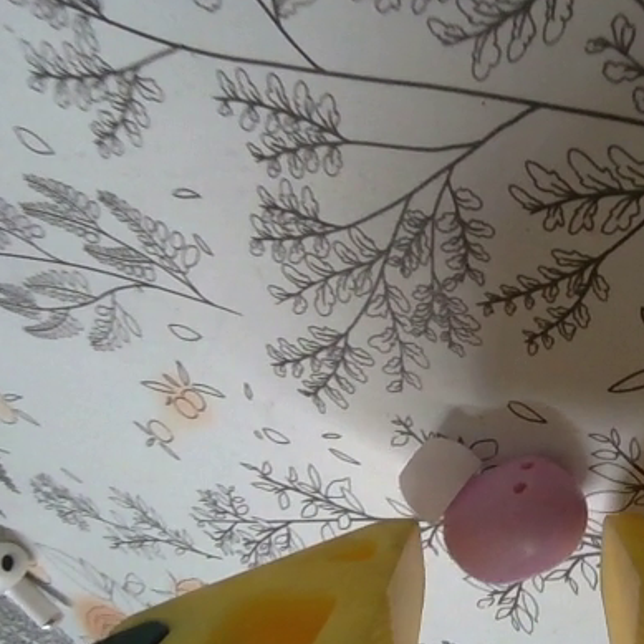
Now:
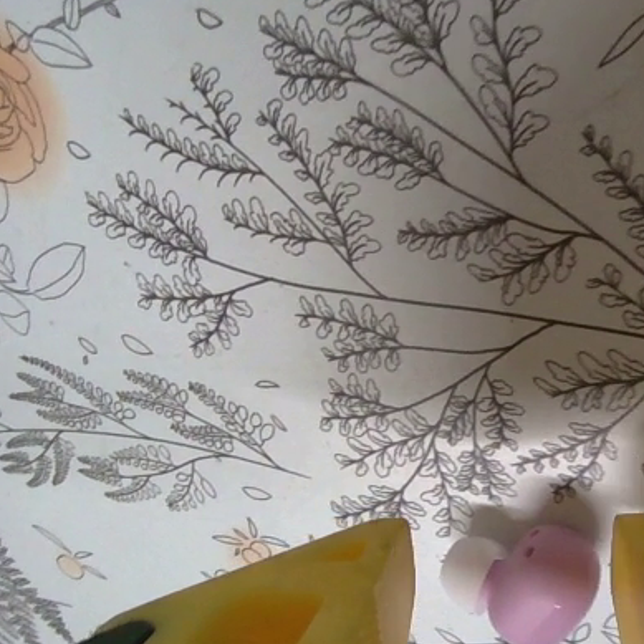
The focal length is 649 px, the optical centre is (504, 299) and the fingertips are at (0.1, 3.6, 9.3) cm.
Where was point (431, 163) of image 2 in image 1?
out of view
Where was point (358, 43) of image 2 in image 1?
out of view
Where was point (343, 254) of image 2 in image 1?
[269, 7]
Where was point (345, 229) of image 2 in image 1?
out of view
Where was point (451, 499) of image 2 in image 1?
[403, 345]
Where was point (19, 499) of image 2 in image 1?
out of view
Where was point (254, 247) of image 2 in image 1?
[158, 0]
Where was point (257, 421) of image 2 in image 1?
[178, 242]
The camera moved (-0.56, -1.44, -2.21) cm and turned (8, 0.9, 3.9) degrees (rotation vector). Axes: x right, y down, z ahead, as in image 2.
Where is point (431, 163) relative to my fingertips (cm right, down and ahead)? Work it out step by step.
In image 1: out of view, so can't triangulate
Depth ≈ 9.0 cm
Right of the camera = (x − centre x) × depth / focal length = (431 − 504) × 9.0 / 649 = -1.0 cm
Down from the camera = (y − centre y) × depth / focal length = (163 − 299) × 9.0 / 649 = -1.9 cm
From the fingertips = (right, down, depth) − fingertips = (-1.0, -1.9, 9.0) − (0.1, 3.6, 9.3) = (-1.1, -5.5, -0.3) cm
Between the fingers? no
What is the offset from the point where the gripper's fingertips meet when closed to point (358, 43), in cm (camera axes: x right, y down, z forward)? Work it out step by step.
In image 1: out of view, so can't triangulate
Depth ≈ 8.7 cm
Right of the camera = (x − centre x) × depth / focal length = (358 − 504) × 8.7 / 649 = -2.0 cm
Down from the camera = (y − centre y) × depth / focal length = (43 − 299) × 8.7 / 649 = -3.4 cm
From the fingertips = (right, down, depth) − fingertips = (-2.0, -3.4, 8.7) − (0.1, 3.6, 9.3) = (-2.1, -7.0, -0.6) cm
Between the fingers? no
